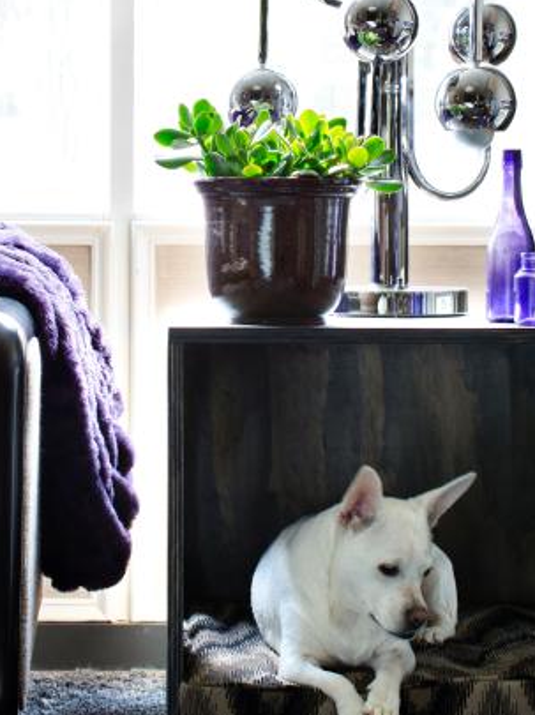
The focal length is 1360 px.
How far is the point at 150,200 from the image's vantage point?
2.49 meters

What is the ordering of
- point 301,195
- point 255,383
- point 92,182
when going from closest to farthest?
1. point 301,195
2. point 255,383
3. point 92,182

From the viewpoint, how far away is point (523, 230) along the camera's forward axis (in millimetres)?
1869

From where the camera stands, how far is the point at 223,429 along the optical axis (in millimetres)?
2093

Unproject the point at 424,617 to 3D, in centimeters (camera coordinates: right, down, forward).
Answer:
(19, 31, 168)

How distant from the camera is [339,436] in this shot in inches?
83.2

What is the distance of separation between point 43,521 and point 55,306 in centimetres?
30

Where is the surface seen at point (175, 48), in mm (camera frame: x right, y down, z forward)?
(-173, -583, 2535)

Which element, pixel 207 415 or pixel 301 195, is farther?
pixel 207 415

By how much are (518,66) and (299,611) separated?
4.16 ft

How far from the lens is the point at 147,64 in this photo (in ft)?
8.27

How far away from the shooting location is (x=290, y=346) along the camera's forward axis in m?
2.06

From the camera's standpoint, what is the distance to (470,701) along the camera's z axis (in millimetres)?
1733

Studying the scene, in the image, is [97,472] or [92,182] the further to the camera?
[92,182]

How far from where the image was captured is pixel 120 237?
2.45m

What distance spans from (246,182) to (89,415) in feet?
1.20

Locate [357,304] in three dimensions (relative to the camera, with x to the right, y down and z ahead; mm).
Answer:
(125, -74, 1896)

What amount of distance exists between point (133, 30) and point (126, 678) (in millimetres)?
1115

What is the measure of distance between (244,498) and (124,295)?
20.6 inches

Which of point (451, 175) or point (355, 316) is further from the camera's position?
point (451, 175)

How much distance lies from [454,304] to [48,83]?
1.04 m

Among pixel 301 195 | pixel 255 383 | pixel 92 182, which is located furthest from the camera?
pixel 92 182

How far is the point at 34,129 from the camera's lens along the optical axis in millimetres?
2566
